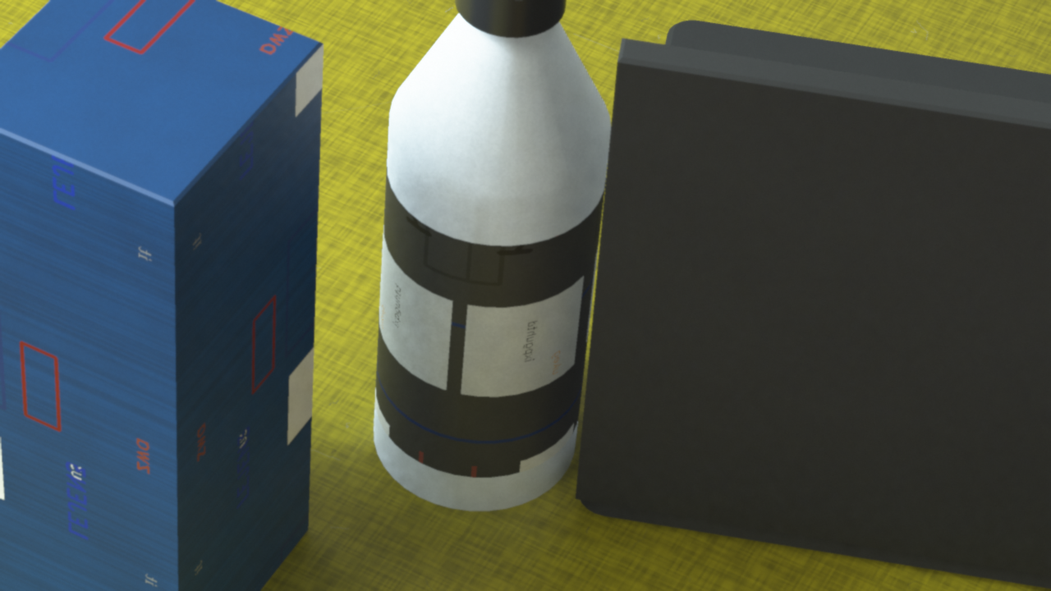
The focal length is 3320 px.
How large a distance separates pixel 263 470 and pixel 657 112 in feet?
0.558

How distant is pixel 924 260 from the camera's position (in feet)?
2.840

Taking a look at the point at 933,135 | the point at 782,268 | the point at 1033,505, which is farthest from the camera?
the point at 1033,505

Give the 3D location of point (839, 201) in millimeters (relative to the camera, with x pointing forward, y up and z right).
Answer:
(852, 24, 81)

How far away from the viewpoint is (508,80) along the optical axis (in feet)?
2.925

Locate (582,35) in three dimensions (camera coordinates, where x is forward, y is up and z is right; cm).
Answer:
(115.2, 9.0, 2.0)

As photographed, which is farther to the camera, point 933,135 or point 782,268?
point 782,268

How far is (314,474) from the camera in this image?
0.998m

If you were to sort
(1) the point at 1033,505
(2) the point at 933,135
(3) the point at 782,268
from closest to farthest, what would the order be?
1. (2) the point at 933,135
2. (3) the point at 782,268
3. (1) the point at 1033,505

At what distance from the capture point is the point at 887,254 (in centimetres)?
86.6

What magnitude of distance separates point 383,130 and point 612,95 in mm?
81

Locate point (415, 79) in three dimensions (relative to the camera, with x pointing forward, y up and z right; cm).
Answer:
(91.4, 6.0, -3.0)

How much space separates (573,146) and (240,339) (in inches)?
4.22

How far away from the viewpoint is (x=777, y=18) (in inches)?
45.88

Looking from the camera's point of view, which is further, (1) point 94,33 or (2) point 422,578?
(2) point 422,578

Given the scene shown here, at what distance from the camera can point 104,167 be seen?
31.87 inches

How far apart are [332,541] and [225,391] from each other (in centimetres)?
11.3

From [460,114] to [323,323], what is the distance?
164 millimetres

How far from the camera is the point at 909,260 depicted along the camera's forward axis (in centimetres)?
86.7

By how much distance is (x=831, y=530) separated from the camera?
978mm

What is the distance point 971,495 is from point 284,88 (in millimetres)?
246

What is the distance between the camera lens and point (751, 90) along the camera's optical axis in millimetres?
822
